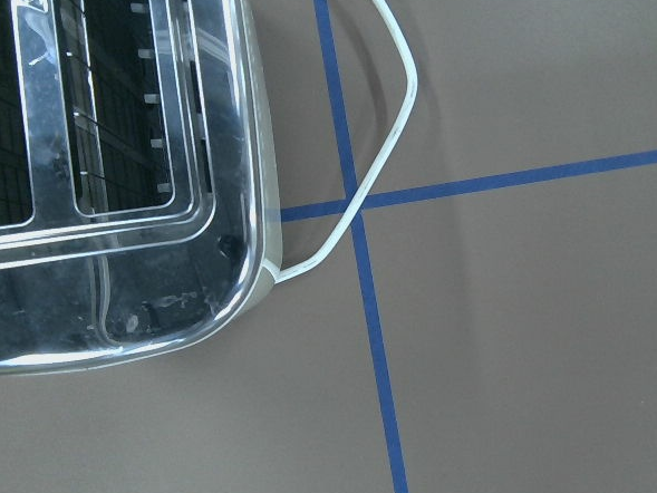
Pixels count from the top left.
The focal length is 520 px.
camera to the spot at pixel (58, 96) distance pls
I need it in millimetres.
~202 mm.
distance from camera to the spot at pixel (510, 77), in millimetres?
~393 mm.
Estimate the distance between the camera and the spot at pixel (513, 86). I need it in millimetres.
~392 mm.
